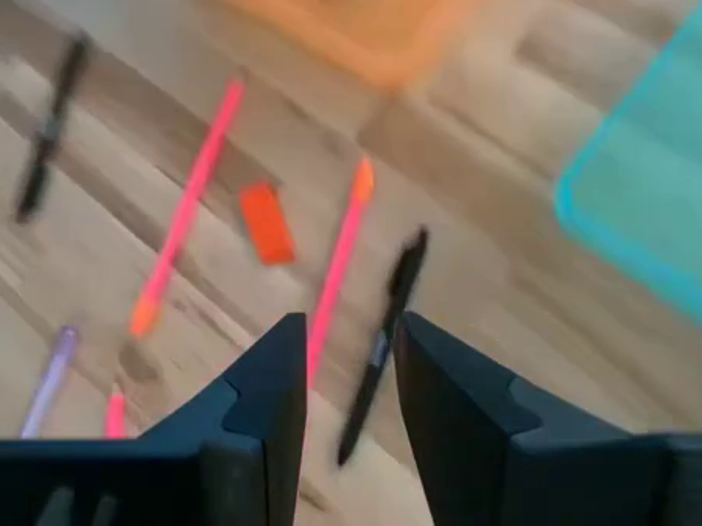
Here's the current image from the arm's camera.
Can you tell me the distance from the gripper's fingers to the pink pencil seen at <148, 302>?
24.6 cm
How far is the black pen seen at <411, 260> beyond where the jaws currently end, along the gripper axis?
17.3 cm
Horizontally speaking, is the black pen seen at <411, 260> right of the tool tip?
yes
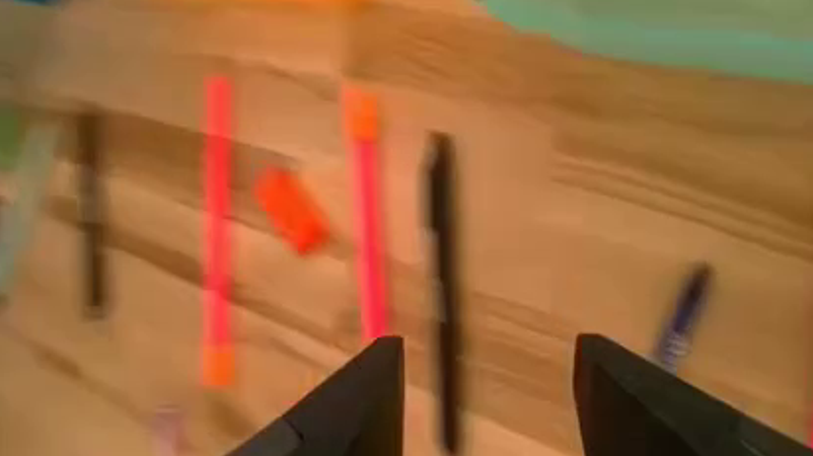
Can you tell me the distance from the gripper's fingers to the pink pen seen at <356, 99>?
22.9 cm
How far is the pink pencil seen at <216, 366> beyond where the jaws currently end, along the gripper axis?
21.8 cm
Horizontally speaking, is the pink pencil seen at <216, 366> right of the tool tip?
no
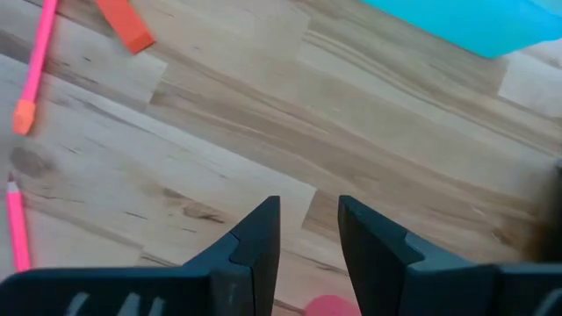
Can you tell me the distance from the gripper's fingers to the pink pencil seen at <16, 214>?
22.4 cm
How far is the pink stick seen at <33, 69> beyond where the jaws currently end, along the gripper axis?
12.3 cm
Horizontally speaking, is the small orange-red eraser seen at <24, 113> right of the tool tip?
no
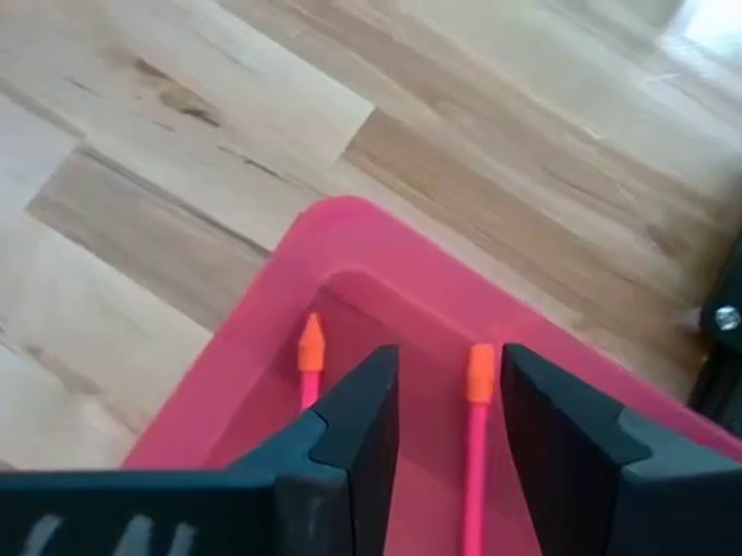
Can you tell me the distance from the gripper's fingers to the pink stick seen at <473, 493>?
13.3 cm
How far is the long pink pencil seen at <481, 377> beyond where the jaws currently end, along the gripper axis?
9.9 cm
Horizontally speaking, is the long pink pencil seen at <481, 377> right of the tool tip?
yes
